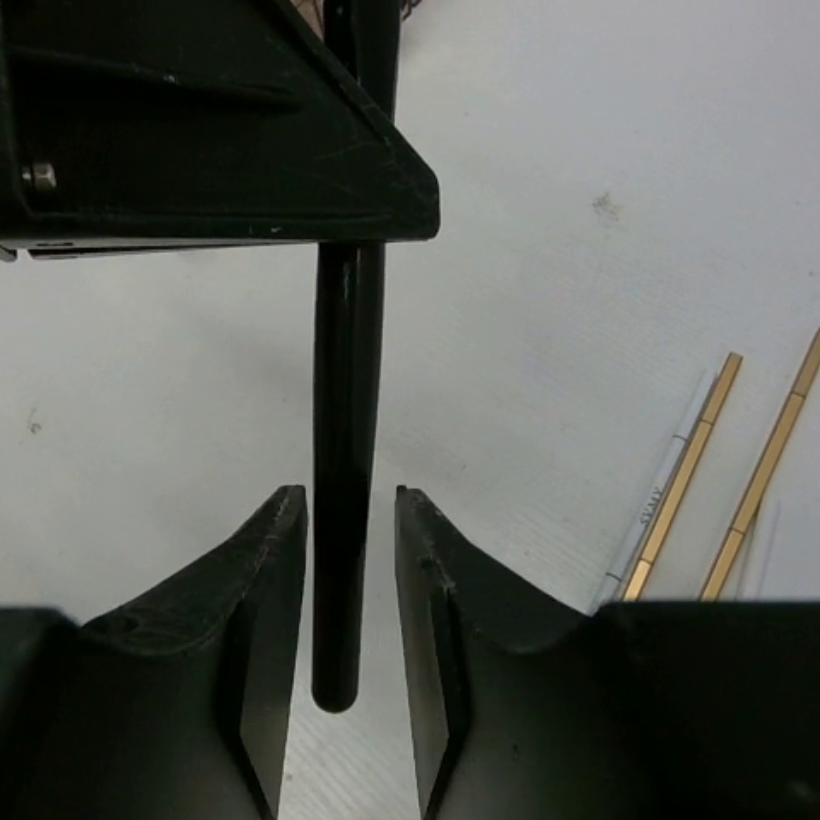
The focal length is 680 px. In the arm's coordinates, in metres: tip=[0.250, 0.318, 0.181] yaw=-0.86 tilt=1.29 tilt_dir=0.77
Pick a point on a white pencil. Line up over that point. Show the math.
White pencil: pixel (629, 547)
Going straight down, the gripper lands at: (347, 501)
Error right in the picture ≈ 0.087 m
Error up in the picture ≈ 0.025 m, ignoring height (the point only appears below the landing spot because of the viewpoint)
Picture right, in the arm's axes = (cos(yaw), sin(yaw)) = (cos(-0.86), sin(-0.86)) = (0.652, -0.758)
Picture up, in the arm's axes = (-sin(yaw), cos(yaw)) = (0.758, 0.652)
Move = error right · picture right + error up · picture up = 0.087 · (0.652, -0.758) + 0.025 · (0.758, 0.652) = (0.076, -0.050) m
Goal = tip + move = (0.250, 0.318) + (0.076, -0.050) = (0.326, 0.268) m
Distance to move = √(0.076² + (-0.050)²) = 0.091 m
Already lined up (within 0.02 m)? 0.091 ≥ 0.02, so no
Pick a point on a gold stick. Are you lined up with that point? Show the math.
Gold stick: pixel (784, 426)
Going straight down, the gripper lands at: (347, 501)
Error right in the picture ≈ 0.163 m
Error up in the picture ≈ 0.076 m
Picture right, in the arm's axes = (cos(yaw), sin(yaw)) = (cos(-0.86), sin(-0.86)) = (0.652, -0.758)
Picture up, in the arm's axes = (-sin(yaw), cos(yaw)) = (0.758, 0.652)
Move = error right · picture right + error up · picture up = 0.163 · (0.652, -0.758) + 0.076 · (0.758, 0.652) = (0.164, -0.074) m
Goal = tip + move = (0.250, 0.318) + (0.164, -0.074) = (0.414, 0.244) m
Distance to move = √(0.164² + (-0.074)²) = 0.180 m
Lined up (within 0.02 m)? 0.180 ≥ 0.02, so no
